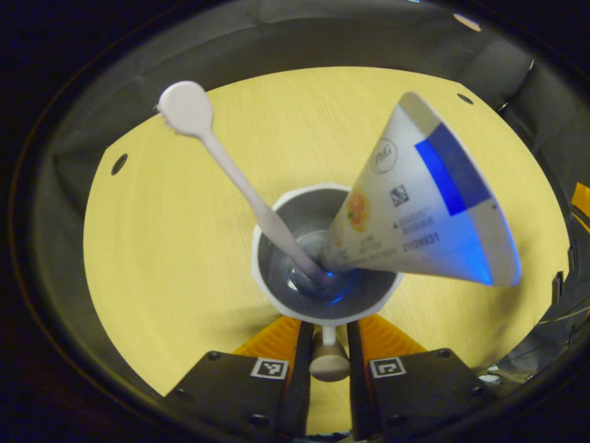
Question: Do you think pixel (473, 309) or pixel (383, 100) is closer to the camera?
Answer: pixel (473, 309)

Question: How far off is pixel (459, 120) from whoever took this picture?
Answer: ~25 cm

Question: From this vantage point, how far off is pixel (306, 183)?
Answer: ~22 cm

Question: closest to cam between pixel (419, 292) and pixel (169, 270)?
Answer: pixel (419, 292)

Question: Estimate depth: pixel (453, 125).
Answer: ~24 cm

